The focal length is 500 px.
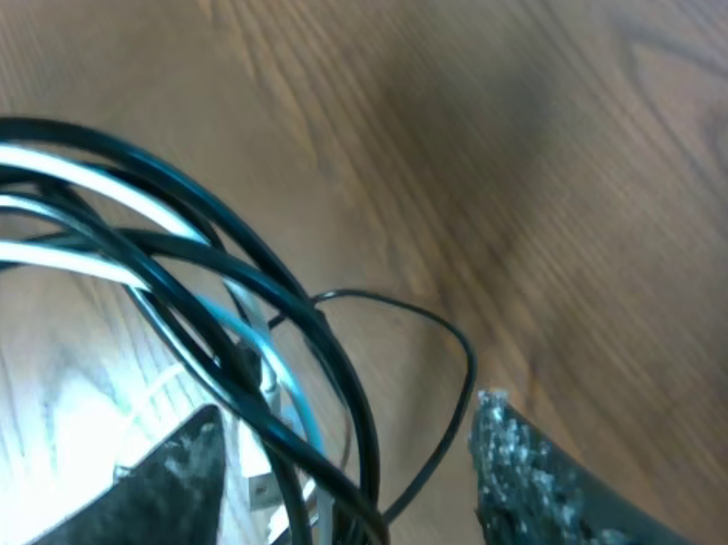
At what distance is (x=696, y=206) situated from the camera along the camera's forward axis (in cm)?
33.8

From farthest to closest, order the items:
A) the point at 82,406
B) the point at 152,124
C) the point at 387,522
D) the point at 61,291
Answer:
the point at 152,124 > the point at 61,291 > the point at 82,406 > the point at 387,522

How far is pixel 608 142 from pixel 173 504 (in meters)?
0.366

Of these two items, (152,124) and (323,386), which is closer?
(323,386)

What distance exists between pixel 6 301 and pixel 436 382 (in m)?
0.301

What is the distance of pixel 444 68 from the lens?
37.6 cm

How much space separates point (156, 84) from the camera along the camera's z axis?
0.384 metres

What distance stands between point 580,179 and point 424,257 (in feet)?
0.391

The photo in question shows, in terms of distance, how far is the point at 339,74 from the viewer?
0.378 metres

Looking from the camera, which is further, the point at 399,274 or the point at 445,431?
the point at 399,274

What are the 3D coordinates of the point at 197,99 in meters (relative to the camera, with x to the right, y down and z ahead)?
(-0.128, -0.133, 0.378)

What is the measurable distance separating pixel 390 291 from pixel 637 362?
0.511ft

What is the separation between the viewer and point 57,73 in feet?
1.283

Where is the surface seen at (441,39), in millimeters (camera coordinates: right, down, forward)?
(58, -177, 383)

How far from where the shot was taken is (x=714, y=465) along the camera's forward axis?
29.5 centimetres

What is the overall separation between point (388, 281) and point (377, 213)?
0.049 metres

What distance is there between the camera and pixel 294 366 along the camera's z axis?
12.56 inches

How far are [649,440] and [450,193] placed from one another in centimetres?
19.2

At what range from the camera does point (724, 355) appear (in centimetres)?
31.1

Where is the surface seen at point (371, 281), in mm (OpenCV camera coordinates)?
(5, 6, 332)

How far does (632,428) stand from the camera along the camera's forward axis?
30.1 centimetres

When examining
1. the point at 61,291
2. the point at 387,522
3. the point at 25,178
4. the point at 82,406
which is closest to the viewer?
the point at 25,178
